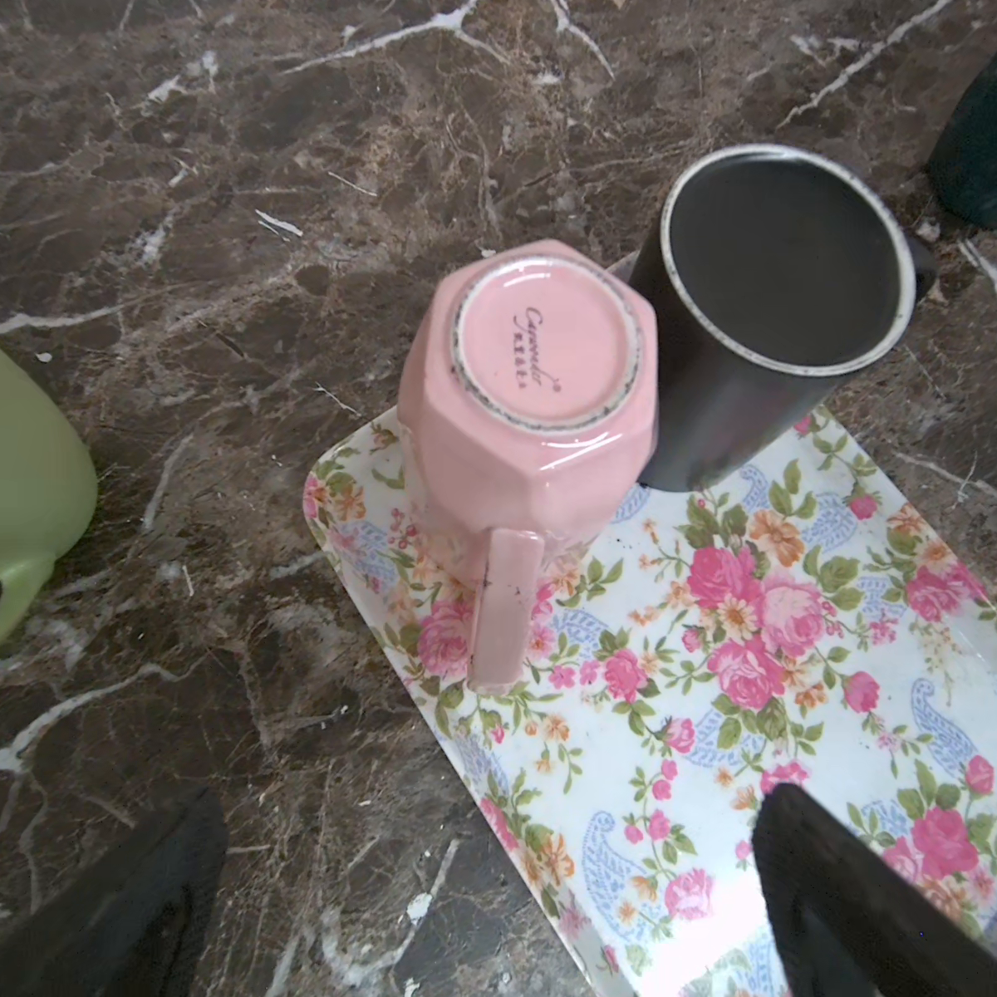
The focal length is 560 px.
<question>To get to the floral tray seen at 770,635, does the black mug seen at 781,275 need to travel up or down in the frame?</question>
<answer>down</answer>
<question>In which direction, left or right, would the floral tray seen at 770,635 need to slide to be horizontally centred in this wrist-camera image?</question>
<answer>left</answer>
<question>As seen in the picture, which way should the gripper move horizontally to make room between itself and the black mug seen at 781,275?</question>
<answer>left</answer>
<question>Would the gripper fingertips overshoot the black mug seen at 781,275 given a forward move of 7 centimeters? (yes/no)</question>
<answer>no</answer>
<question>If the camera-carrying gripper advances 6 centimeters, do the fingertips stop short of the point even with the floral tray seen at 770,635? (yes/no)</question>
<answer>yes</answer>
